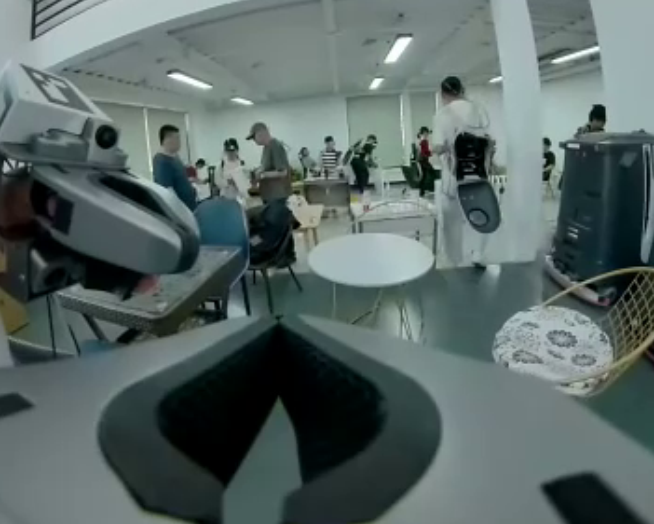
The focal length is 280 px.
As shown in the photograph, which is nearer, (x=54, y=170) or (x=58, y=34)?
(x=54, y=170)

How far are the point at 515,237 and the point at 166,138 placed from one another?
3.366 meters

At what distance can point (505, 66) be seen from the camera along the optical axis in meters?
1.802

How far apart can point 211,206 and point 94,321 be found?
0.940 m

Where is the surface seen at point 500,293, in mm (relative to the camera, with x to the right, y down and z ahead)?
(1254, 276, 1988)

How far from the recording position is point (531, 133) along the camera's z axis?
1878mm

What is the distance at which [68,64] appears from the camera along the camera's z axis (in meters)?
1.868

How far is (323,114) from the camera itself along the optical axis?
475.1 centimetres

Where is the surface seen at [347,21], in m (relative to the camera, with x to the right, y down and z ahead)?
(0.355, -2.896, 2.658)

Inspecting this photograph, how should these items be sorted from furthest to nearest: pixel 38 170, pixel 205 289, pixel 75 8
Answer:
pixel 75 8 > pixel 205 289 > pixel 38 170

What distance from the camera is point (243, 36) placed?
265.5cm

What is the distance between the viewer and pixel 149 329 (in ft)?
2.555

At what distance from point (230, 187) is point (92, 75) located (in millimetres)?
3192

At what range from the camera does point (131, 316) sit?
2.557 feet

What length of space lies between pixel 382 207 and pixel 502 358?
176.7 centimetres

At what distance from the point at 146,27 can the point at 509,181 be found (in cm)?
359.6

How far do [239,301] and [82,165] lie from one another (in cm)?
208.1

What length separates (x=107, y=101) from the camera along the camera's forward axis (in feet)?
11.133

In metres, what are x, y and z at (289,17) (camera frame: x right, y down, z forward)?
(-0.341, -2.650, 2.317)

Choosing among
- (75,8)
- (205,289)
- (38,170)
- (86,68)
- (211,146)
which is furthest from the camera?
(211,146)

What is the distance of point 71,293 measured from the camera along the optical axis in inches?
33.82

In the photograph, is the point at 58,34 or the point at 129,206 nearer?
the point at 129,206

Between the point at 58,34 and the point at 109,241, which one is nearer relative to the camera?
the point at 109,241
